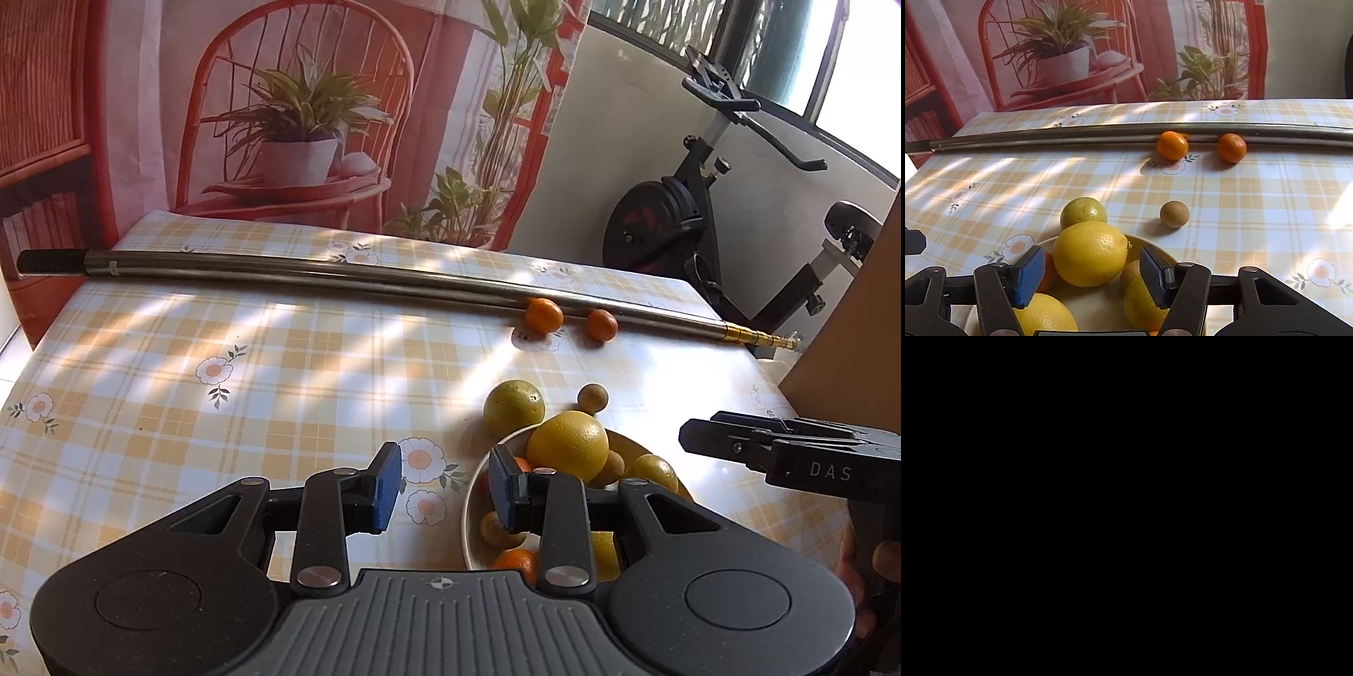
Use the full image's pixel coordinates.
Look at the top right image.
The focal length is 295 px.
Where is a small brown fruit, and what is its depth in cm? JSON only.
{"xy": [1174, 215], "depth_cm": 27.2}
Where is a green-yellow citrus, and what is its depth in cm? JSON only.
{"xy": [1083, 213], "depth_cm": 28.1}
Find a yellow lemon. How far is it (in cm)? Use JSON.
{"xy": [1046, 316], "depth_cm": 18.5}
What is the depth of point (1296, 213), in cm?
24.7
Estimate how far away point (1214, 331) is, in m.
0.190
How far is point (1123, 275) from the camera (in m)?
0.231
